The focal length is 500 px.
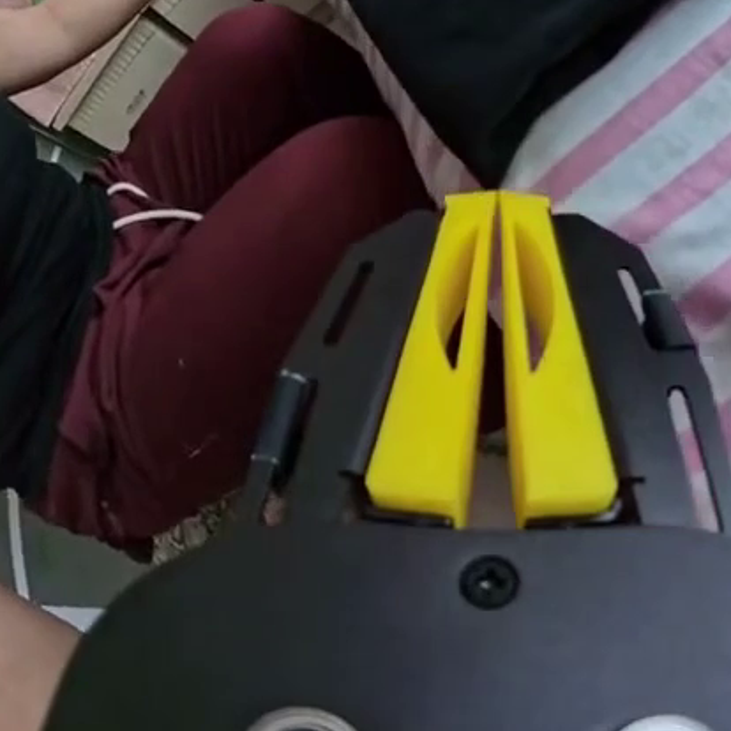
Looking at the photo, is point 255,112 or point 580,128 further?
point 255,112

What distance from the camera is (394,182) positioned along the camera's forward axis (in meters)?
0.351

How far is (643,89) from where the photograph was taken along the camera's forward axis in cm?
15.6

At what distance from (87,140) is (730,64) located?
2.133 m

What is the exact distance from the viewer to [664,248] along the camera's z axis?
151mm

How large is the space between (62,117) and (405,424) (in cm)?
209.0

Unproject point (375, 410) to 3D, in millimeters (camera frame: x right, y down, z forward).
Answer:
(1, 7, 78)

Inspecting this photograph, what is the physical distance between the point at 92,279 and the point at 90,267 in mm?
15

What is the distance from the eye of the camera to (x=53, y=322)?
45.6 cm

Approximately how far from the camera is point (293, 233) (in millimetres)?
357

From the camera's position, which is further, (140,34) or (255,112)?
(140,34)

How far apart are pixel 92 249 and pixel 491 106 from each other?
457 millimetres

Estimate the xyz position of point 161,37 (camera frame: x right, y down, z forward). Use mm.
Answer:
(-791, -1055, 1442)

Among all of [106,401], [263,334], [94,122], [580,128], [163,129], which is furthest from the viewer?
[94,122]

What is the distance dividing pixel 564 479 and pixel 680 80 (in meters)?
0.177

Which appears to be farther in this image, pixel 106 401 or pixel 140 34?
pixel 140 34

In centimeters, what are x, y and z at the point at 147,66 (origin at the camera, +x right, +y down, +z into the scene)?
(-85.4, -98.3, 151.6)

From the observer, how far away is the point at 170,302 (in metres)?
0.407

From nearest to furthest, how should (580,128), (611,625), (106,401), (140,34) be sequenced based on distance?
(611,625) → (580,128) → (106,401) → (140,34)

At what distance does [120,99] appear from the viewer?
1598mm

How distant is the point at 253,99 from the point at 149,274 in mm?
218

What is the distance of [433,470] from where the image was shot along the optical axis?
2.77 inches

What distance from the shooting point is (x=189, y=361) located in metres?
0.406
